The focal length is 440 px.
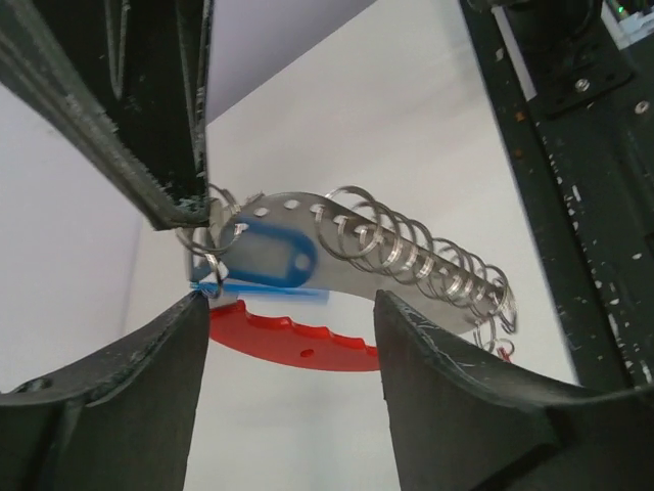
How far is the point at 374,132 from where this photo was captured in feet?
1.885

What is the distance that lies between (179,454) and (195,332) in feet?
0.105

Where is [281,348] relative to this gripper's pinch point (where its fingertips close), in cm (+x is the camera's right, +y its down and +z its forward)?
(-0.6, 2.2, 2.4)

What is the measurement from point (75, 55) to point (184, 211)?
43 millimetres

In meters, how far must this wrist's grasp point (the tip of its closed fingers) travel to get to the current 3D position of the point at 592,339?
0.301

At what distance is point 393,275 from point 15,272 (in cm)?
74.9

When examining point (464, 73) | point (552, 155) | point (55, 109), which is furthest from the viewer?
point (464, 73)

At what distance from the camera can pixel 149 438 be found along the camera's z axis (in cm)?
8.7

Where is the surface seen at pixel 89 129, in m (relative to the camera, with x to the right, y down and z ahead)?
(-0.056, -0.028, 0.100)

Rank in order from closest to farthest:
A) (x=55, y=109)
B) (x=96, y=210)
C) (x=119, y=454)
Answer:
(x=119, y=454) < (x=55, y=109) < (x=96, y=210)

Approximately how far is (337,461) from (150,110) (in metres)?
0.422

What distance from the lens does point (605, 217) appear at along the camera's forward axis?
1.215ft

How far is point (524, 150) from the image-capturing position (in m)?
0.441

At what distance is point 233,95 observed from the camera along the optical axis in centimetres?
88.1

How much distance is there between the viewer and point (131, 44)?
0.351 feet

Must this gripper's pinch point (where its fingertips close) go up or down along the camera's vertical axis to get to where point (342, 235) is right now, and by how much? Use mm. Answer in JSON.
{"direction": "up", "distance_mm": 21}

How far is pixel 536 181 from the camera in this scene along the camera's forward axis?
423 millimetres

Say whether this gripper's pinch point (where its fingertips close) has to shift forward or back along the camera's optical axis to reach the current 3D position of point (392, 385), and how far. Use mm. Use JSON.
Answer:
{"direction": "back", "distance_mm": 27}

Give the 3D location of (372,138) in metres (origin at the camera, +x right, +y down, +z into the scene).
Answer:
(0.057, -0.138, 0.574)

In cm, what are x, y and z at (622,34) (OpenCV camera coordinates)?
(26.6, -19.1, 41.4)

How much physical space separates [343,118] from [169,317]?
21.59 inches

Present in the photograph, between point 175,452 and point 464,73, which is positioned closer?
point 175,452

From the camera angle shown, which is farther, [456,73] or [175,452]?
[456,73]

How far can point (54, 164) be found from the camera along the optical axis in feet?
2.594

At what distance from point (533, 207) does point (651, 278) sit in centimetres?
11.0

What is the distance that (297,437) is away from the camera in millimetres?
480

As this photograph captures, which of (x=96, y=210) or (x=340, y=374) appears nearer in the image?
(x=340, y=374)
